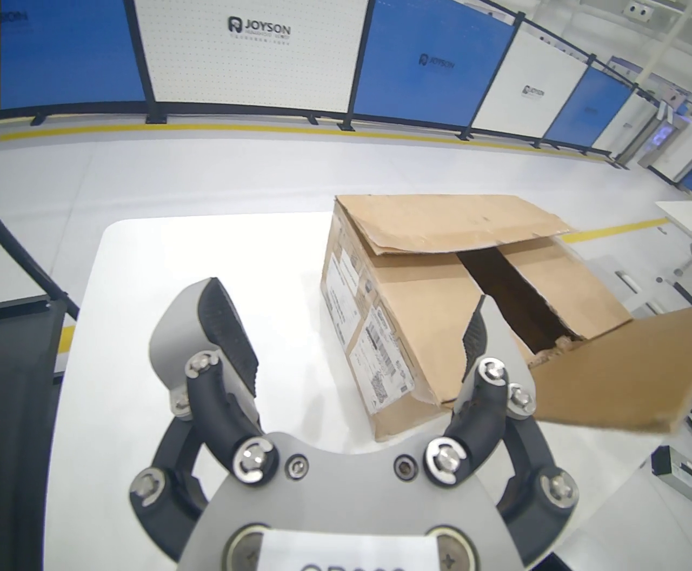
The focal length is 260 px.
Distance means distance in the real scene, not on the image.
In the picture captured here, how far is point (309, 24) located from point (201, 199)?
4.704ft

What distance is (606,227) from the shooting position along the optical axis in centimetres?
235.1

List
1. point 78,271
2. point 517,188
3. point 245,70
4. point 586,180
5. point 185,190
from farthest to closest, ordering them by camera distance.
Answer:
point 586,180
point 517,188
point 245,70
point 185,190
point 78,271

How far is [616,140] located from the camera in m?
3.494

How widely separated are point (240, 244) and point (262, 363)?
8.30 inches

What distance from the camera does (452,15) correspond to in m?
1.813

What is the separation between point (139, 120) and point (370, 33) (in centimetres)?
179.5

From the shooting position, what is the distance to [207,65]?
168.2 centimetres

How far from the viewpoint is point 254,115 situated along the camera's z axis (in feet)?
6.890

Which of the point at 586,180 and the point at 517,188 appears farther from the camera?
the point at 586,180

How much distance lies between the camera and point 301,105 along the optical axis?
206.0 cm

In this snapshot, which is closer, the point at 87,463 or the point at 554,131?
the point at 87,463

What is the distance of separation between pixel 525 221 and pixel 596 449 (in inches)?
13.86

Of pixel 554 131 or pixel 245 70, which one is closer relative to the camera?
pixel 245 70

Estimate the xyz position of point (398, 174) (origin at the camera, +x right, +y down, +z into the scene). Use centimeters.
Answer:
(36.8, -87.6, 201.4)

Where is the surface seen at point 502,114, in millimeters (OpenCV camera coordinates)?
(1620, -1847, 2665)

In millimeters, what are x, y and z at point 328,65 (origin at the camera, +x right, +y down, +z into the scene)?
(-172, -1674, 1885)

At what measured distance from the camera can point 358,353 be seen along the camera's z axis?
30.2 cm

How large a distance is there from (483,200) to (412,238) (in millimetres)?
171

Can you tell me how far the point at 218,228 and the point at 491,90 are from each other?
123.06 inches

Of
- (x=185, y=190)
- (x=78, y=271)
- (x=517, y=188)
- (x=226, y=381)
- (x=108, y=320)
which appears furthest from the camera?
(x=517, y=188)

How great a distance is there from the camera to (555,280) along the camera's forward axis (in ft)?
0.965

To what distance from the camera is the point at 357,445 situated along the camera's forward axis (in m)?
0.294
